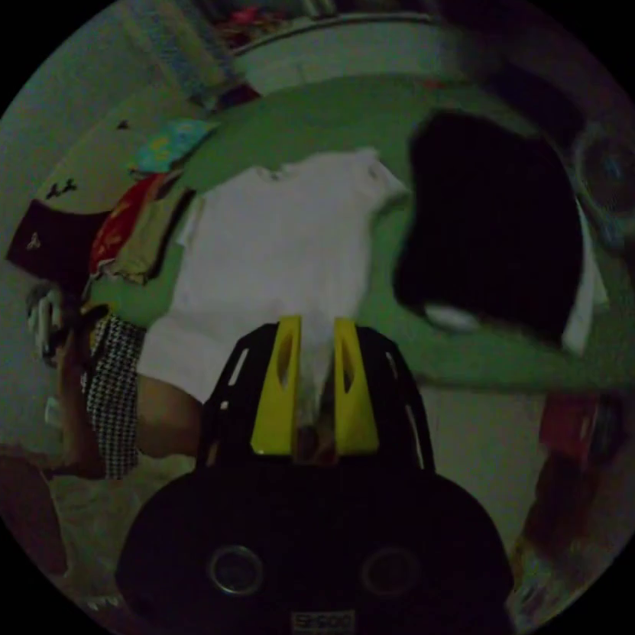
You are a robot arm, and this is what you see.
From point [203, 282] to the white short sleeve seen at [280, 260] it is 20.5 centimetres.
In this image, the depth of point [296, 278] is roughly 38.6 centimetres.
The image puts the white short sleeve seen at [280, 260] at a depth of 40.7 centimetres.
